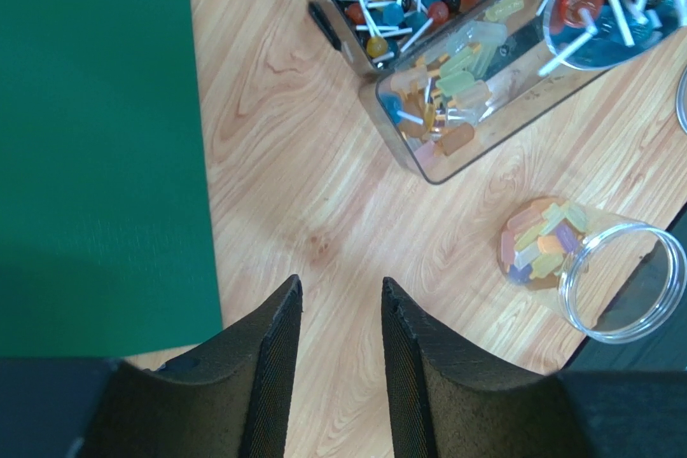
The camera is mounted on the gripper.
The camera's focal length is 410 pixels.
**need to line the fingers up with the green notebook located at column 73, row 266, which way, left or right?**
left

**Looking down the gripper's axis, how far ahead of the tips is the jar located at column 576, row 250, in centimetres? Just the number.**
8.7

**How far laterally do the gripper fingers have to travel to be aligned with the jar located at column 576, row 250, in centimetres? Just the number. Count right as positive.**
15.5

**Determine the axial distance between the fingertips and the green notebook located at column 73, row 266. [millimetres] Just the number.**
86

